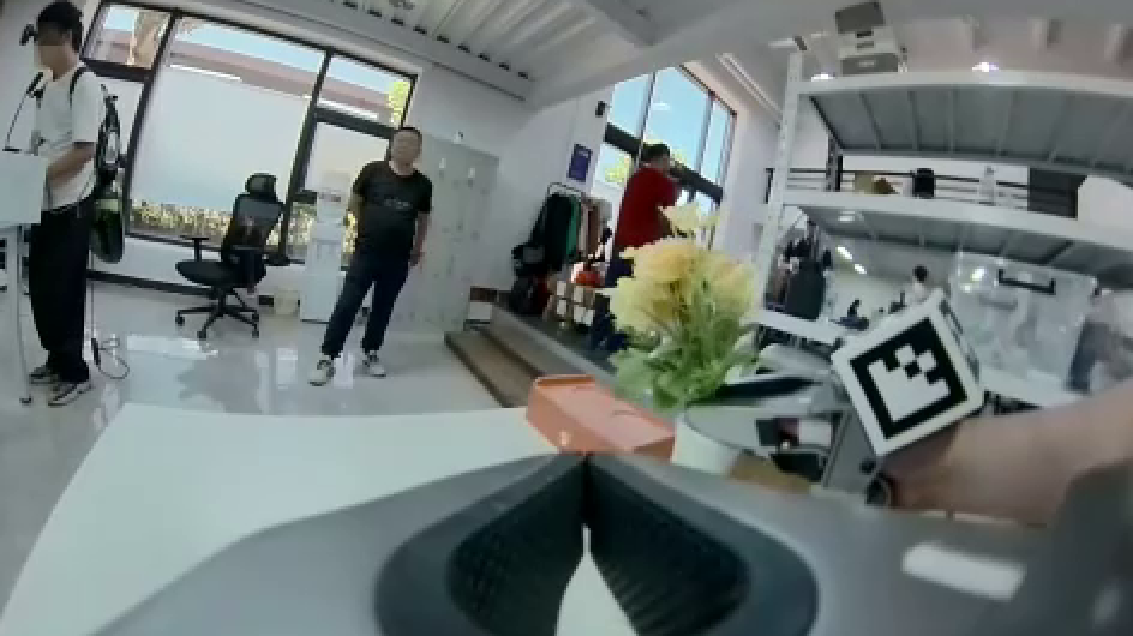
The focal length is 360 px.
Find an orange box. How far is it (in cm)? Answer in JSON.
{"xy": [574, 411], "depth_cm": 55.1}
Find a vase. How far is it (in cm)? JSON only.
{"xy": [697, 450], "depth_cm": 25.5}
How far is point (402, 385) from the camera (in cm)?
211.2
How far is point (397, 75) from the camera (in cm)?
325.2
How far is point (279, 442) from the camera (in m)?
0.363
